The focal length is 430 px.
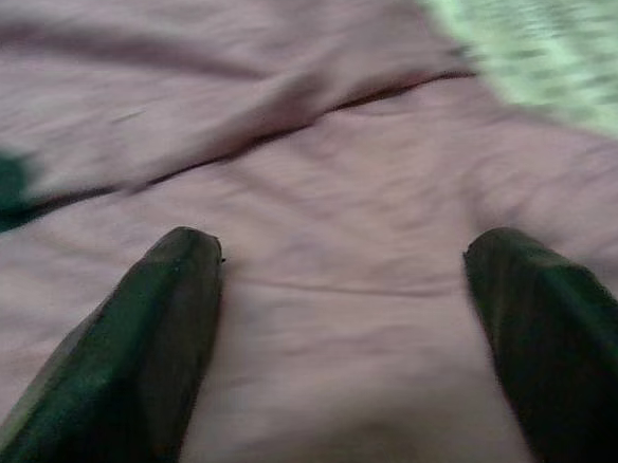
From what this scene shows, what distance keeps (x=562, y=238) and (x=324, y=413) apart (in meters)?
0.067

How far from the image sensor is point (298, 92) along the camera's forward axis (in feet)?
0.415

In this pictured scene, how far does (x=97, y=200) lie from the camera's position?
0.114m

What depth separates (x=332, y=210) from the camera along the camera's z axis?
11.5cm

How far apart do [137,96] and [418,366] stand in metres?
0.110

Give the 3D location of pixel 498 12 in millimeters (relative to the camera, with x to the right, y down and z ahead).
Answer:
(93, -107, 206)

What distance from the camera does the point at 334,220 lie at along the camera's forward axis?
0.370ft

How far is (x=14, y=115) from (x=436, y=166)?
0.122 meters

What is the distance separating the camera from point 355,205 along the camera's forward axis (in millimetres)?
115

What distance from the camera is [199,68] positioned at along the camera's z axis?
13.2 cm

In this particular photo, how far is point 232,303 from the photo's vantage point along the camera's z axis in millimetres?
98

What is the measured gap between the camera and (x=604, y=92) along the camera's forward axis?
17.8 centimetres

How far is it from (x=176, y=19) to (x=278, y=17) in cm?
3.4

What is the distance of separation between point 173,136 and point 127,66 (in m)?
0.036

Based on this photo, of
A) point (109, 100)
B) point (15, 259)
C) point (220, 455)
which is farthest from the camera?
point (109, 100)

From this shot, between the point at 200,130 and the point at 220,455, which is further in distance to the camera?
the point at 200,130

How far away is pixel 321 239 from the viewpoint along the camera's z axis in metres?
0.109

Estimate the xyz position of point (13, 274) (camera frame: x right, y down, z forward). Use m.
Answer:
(-0.067, 0.010, 0.099)

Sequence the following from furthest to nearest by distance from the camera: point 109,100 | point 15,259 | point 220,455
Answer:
point 109,100
point 15,259
point 220,455

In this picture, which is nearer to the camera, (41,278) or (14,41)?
(41,278)

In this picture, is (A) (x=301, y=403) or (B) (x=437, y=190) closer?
(A) (x=301, y=403)

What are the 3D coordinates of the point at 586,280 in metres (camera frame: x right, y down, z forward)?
(0.044, 0.008, 0.068)
